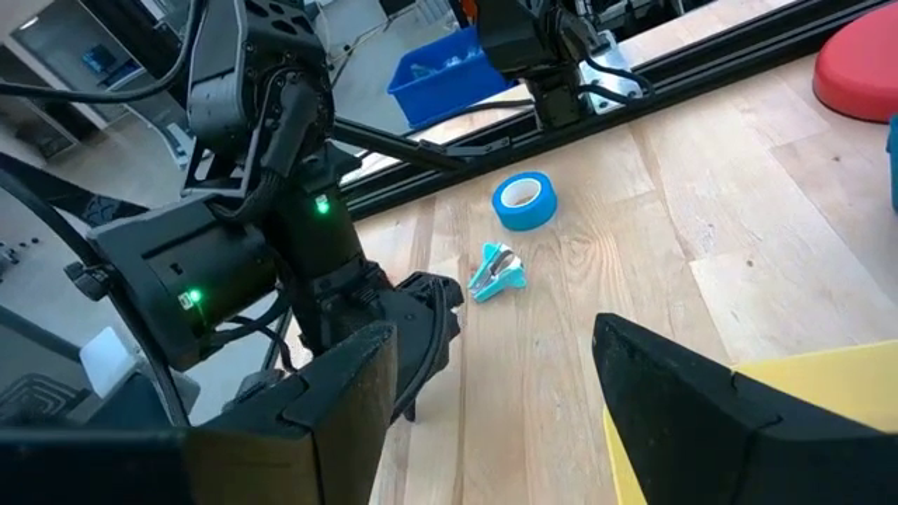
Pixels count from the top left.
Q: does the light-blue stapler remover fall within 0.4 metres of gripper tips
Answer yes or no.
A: Yes.
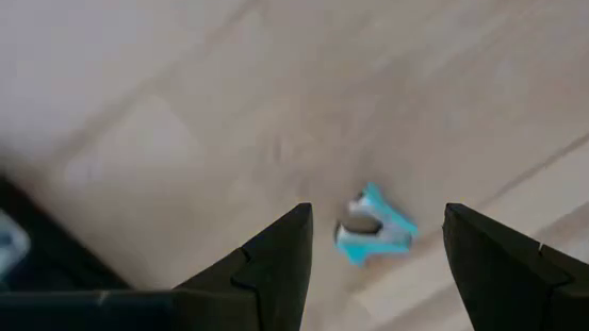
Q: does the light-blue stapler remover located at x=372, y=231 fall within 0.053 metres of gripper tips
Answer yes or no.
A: No.
